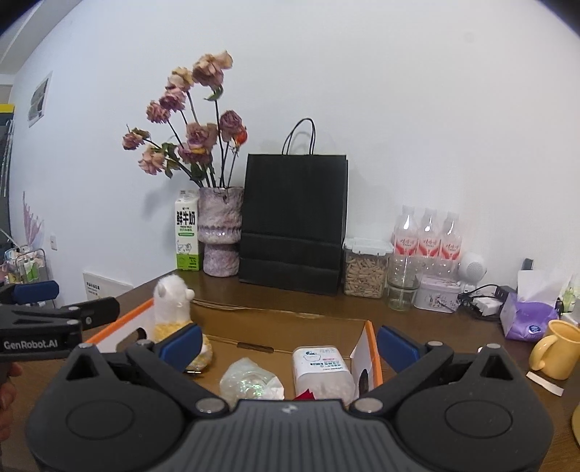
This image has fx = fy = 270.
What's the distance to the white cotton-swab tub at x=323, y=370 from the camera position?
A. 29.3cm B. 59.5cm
A.

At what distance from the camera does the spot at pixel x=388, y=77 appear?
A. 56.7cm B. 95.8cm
A.

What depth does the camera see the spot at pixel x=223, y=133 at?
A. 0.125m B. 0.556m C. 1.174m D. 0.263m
B.

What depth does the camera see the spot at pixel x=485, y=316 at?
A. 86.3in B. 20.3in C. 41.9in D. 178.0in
B.

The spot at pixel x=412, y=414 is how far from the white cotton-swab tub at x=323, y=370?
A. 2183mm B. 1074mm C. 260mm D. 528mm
C.

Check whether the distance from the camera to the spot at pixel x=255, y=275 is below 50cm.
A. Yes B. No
B.

